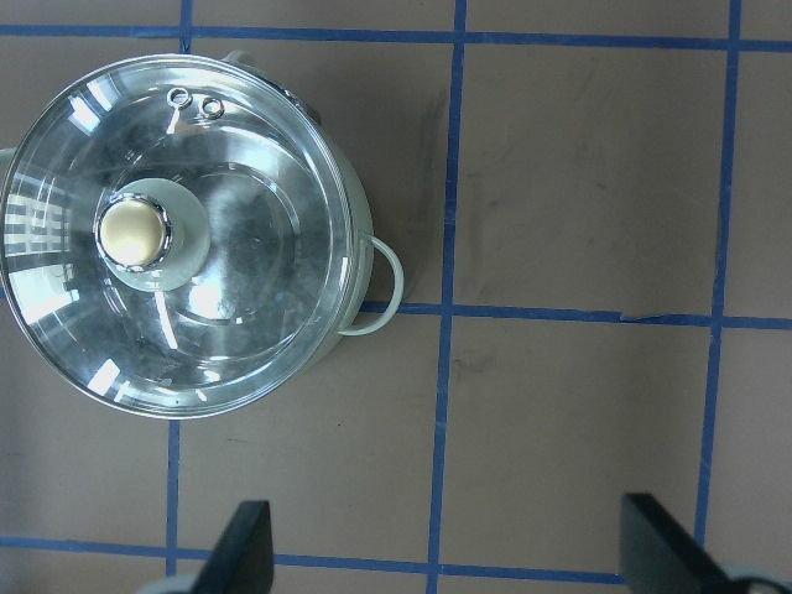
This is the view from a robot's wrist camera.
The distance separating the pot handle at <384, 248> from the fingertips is 10 inches.
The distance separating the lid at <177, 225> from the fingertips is 10 inches.
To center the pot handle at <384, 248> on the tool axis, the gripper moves 1 inch left and 3 inches up.
